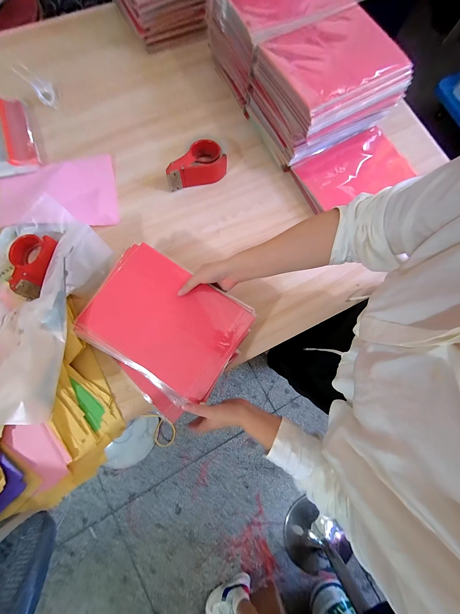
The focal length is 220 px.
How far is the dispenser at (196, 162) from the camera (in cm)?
57.4
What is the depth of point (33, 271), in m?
0.468
